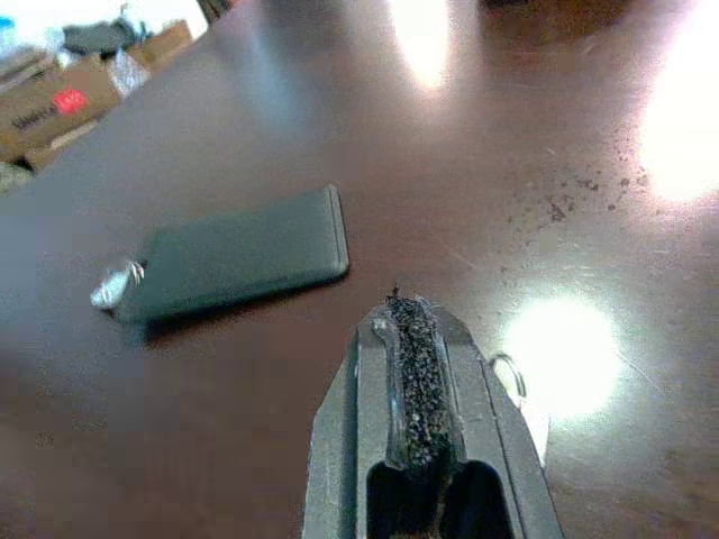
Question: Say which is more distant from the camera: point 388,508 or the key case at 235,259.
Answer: key case at 235,259

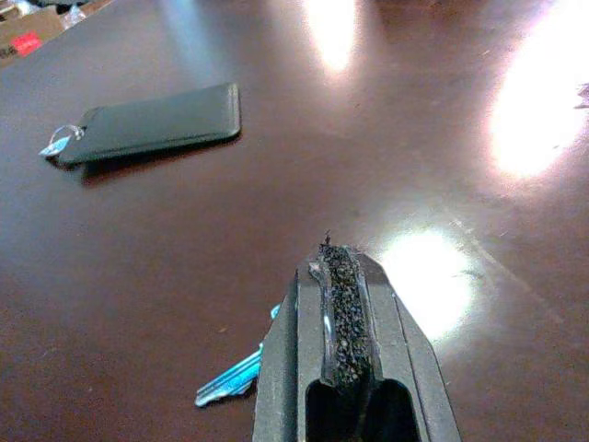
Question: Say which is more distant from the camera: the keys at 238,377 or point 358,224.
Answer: point 358,224

